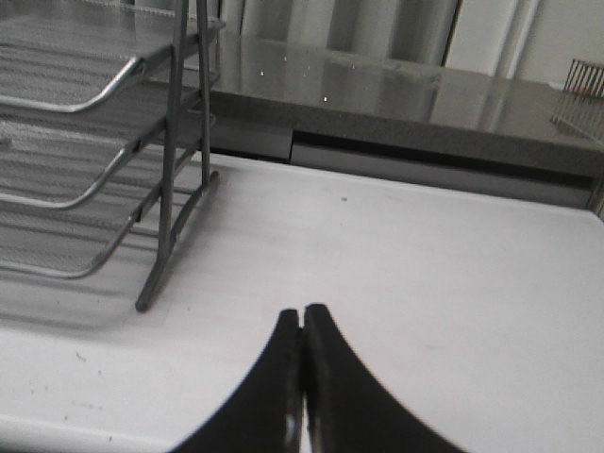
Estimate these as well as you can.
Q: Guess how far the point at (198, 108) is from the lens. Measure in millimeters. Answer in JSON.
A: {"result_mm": 522}
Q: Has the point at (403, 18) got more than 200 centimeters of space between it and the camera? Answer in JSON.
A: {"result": false}
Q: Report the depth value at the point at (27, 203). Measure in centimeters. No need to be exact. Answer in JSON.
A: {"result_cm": 31}
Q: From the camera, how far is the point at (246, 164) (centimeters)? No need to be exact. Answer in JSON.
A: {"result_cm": 68}
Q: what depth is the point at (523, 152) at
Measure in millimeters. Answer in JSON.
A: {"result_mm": 664}
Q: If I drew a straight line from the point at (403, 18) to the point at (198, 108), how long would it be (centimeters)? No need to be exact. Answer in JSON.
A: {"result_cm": 85}
